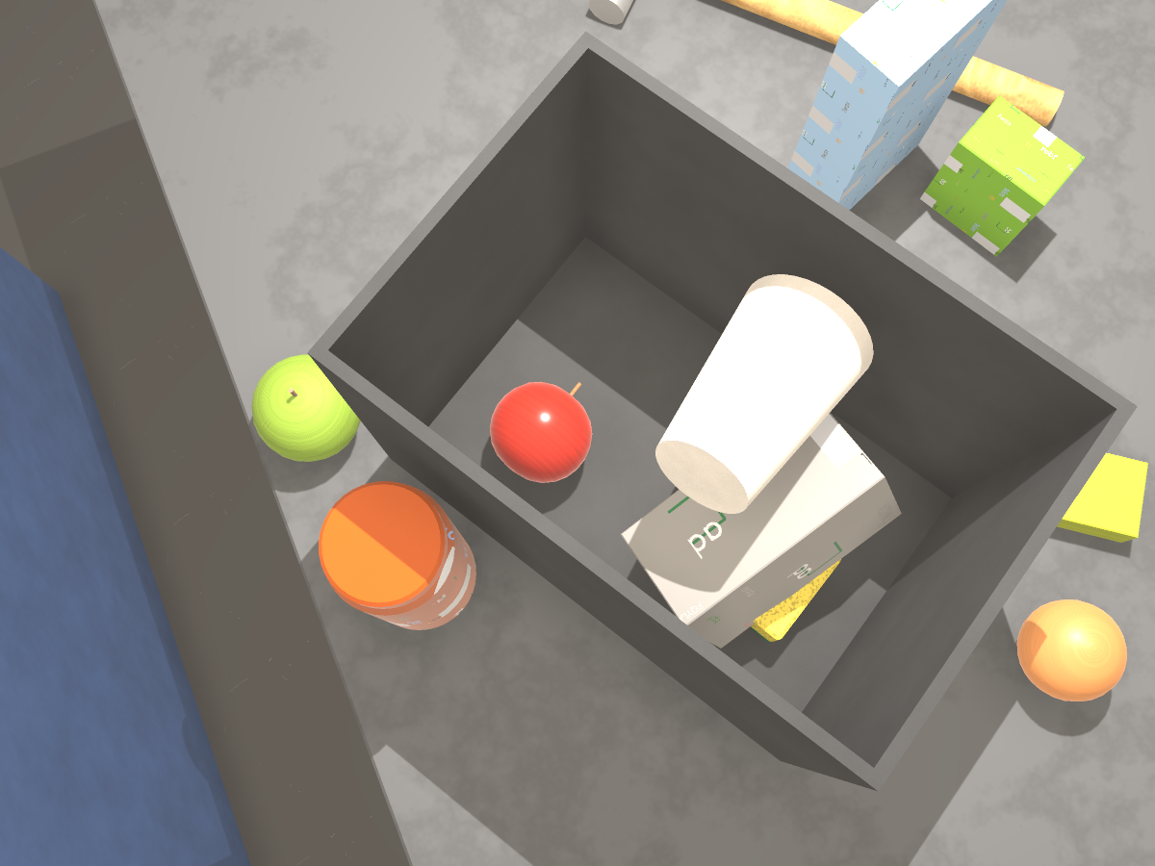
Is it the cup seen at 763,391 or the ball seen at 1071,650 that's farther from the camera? I think the ball.
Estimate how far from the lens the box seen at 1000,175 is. Looks like 65.8 cm.
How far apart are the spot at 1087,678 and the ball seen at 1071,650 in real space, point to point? It comes to 1.7 cm.
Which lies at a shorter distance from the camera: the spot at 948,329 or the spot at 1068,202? The spot at 948,329 is the nearer one.
